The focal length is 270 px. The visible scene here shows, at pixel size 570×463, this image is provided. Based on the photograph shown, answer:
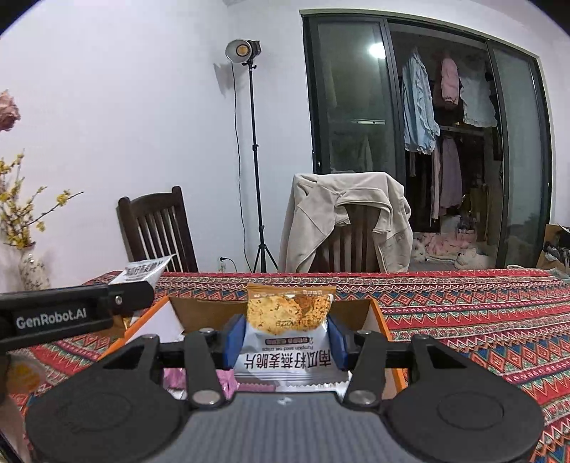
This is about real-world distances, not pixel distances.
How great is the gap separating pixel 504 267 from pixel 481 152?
196.5cm

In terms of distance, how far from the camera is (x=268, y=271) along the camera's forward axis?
1952mm

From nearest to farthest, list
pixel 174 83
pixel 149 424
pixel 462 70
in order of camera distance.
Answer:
pixel 149 424 < pixel 174 83 < pixel 462 70

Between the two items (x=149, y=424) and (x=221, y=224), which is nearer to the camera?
(x=149, y=424)

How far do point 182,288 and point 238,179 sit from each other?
129.5cm

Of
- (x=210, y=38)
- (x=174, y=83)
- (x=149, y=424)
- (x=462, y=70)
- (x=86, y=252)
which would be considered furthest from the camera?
(x=462, y=70)

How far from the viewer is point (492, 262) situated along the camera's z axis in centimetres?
211.1

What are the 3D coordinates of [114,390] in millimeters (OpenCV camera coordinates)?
(-43, 33, 50)

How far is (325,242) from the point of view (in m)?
1.18

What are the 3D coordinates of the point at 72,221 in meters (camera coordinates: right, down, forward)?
(-0.625, -0.105, 0.586)

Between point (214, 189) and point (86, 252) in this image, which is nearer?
point (86, 252)

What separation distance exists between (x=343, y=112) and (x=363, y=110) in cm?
15.7

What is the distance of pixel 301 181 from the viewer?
1110mm

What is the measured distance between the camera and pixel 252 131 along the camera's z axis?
5.399ft

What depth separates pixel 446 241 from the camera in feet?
9.85

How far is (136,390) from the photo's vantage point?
0.05 m

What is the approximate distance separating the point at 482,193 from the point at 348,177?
3.14m

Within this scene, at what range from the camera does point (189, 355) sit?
2.99 inches

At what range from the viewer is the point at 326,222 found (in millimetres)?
1115

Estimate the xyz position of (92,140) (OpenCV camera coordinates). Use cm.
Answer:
(-62.3, -37.8, 62.4)

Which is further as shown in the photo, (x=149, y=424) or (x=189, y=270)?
(x=189, y=270)

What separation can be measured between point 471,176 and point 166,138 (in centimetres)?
366.4

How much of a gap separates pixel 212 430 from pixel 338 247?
1168 millimetres
